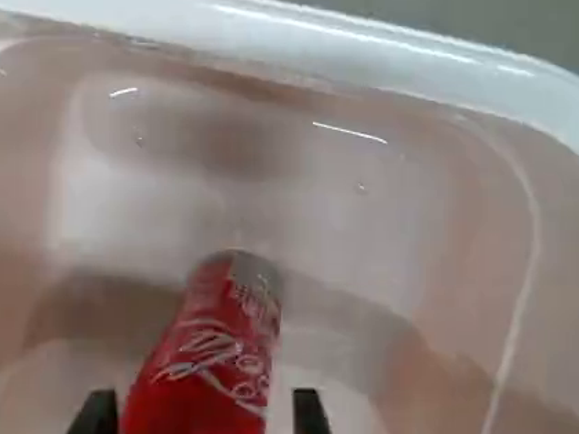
gripper approach distance the Coca-Cola bottle at pixel (201, 400) ... 9 millimeters
